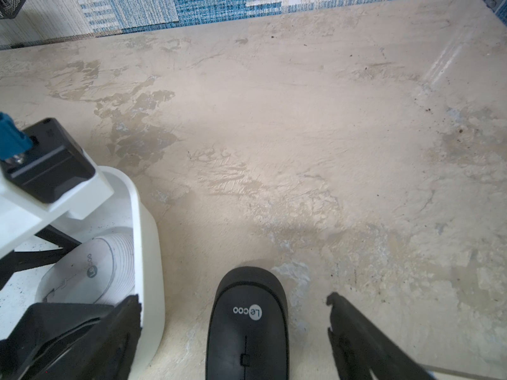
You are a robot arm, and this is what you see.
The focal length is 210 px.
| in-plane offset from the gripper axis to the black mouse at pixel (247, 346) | 8 mm right, 66 mm down |
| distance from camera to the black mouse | 145 mm |
